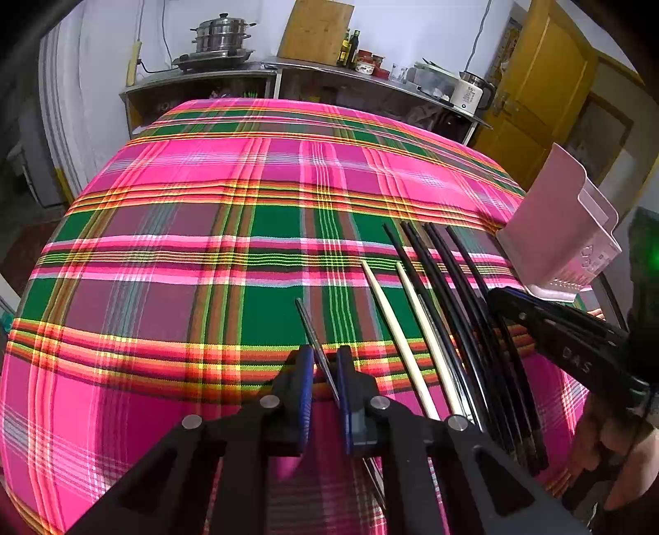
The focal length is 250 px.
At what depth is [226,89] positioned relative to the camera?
812 mm

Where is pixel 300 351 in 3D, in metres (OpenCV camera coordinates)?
(-0.012, 0.029, 0.112)

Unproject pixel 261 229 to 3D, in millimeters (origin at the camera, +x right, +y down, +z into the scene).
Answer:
(-46, -41, 171)

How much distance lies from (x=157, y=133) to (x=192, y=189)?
188 mm

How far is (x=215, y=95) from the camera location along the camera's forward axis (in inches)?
32.77

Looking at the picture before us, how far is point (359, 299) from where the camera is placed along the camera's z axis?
0.15 m

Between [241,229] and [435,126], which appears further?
[435,126]

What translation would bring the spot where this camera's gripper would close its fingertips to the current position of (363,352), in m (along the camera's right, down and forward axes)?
(0.021, 0.001, 0.005)

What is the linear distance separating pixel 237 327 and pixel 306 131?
0.28 meters

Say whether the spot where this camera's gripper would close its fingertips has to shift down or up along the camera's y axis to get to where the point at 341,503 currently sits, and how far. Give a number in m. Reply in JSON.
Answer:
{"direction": "down", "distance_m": 0.067}

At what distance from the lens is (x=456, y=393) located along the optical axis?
5.04 inches

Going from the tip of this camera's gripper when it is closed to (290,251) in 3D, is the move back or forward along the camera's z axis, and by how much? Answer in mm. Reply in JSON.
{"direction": "forward", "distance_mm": 35}

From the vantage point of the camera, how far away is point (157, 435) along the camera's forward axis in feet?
0.28

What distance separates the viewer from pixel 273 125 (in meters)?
0.29

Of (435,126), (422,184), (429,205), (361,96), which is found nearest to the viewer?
(429,205)

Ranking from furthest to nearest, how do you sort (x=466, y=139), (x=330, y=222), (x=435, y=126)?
(x=435, y=126)
(x=466, y=139)
(x=330, y=222)

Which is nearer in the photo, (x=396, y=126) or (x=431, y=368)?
(x=431, y=368)

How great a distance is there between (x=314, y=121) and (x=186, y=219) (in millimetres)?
277

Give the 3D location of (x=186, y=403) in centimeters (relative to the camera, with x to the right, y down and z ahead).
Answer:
(-6.8, 5.6, 10.0)

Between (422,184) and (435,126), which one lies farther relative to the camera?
(435,126)

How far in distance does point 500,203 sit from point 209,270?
402 mm

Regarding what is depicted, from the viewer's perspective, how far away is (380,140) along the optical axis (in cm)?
31.9

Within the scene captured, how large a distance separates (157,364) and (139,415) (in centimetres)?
3.1

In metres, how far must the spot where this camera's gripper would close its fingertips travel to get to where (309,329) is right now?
0.02

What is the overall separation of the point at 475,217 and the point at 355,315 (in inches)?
8.27

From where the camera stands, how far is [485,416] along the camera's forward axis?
0.12 m

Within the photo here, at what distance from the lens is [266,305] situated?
0.14 metres
